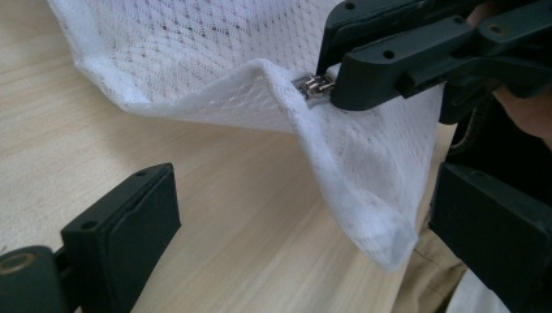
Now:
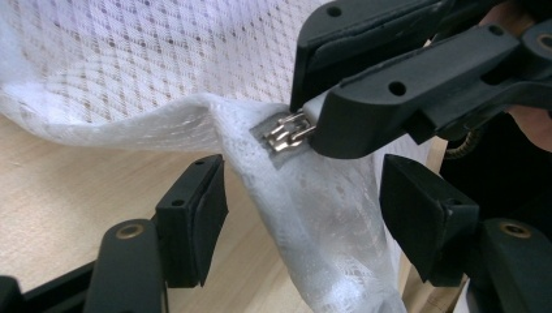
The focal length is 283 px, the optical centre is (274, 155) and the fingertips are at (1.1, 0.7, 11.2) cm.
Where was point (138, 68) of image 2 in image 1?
[187, 47]
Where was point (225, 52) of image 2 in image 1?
[259, 41]
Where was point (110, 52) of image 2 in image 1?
[163, 34]
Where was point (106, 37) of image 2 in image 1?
[160, 21]
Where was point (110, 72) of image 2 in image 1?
[164, 50]
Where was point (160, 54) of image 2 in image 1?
[205, 38]
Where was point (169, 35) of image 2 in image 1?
[213, 23]
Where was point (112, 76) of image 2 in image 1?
[166, 54]
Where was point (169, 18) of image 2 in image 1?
[213, 8]
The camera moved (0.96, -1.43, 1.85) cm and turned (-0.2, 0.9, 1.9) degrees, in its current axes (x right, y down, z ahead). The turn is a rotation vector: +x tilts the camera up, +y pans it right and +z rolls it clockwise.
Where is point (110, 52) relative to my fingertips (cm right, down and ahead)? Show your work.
Match in image 1: (163, 34)
Lens distortion: small
Without the rotation = (163, 34) rotated by (0.2, -0.9, -1.9) degrees = (154, 36)
Shift in x = 154 - 110 = 44 px
Pixels from centre = 154 - 274 = -120 px
Depth = (focal length * move right - pixels from centre * move ahead) / shift = (283 * 0.96 - (-120) * 1.85) / 44 = (271.68 - (-222)) / 44 = 493.68 / 44 = 11.2 cm
Right of the camera = (x - centre x) * depth / focal length = (110 - 274) * 11.2 / 283 = -6.5 cm
Down from the camera = (y - centre y) * depth / focal length = (52 - 155) * 11.2 / 283 = -4.1 cm
From the fingertips = (right, down, depth) - fingertips = (-6.5, -4.1, 11.2) - (1.1, 0.7, 11.2) = (-7.6, -4.8, 0.0) cm
Between the fingers? no
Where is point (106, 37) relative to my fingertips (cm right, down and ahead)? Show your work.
Match in image 1: (160, 21)
Lens distortion: small
Without the rotation = (160, 21) rotated by (0.2, -0.9, -1.9) degrees = (150, 23)
Shift in x = 150 - 106 = 44 px
Pixels from centre = 150 - 274 = -124 px
Depth = (focal length * move right - pixels from centre * move ahead) / shift = (283 * 0.96 - (-124) * 1.85) / 44 = (271.68 - (-229.4)) / 44 = 501.08 / 44 = 11.4 cm
Right of the camera = (x - centre x) * depth / focal length = (106 - 274) * 11.4 / 283 = -6.8 cm
Down from the camera = (y - centre y) * depth / focal length = (37 - 155) * 11.4 / 283 = -4.8 cm
From the fingertips = (right, down, depth) - fingertips = (-6.8, -4.8, 11.4) - (1.1, 0.7, 11.2) = (-7.9, -5.5, 0.2) cm
Between the fingers? no
